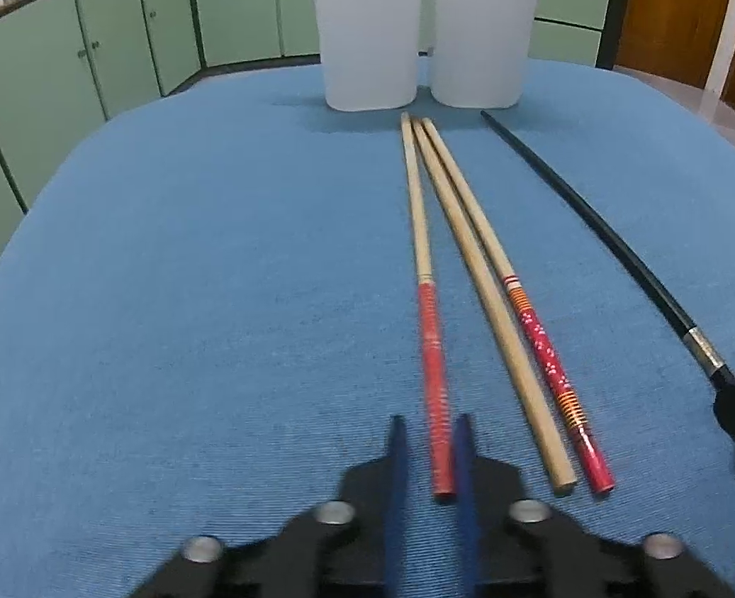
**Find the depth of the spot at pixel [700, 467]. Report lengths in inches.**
4.1 inches, roughly.

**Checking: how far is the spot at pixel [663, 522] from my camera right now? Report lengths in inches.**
The camera is 3.8 inches from the spot at pixel [663, 522].

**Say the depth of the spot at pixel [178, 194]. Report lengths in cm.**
23.1 centimeters, roughly.

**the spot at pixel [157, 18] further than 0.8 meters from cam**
Yep

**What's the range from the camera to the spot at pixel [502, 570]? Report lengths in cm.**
Around 6.4 centimeters.

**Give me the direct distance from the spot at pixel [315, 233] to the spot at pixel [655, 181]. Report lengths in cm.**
It's about 20.6 centimeters.

